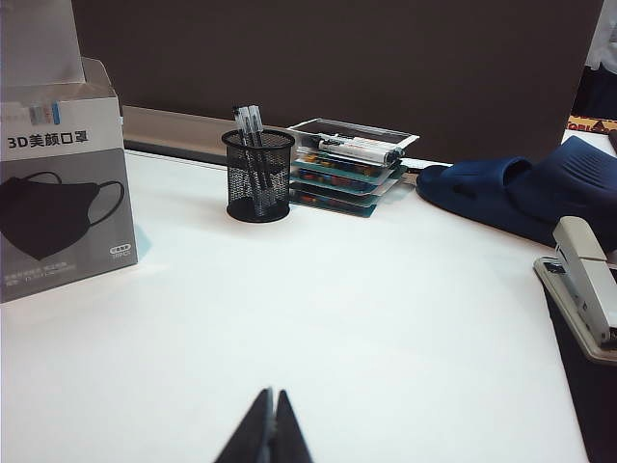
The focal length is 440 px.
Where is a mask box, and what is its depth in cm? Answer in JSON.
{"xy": [65, 202], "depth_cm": 39.4}
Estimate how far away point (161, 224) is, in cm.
53.8
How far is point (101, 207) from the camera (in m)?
0.41
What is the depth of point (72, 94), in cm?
38.2
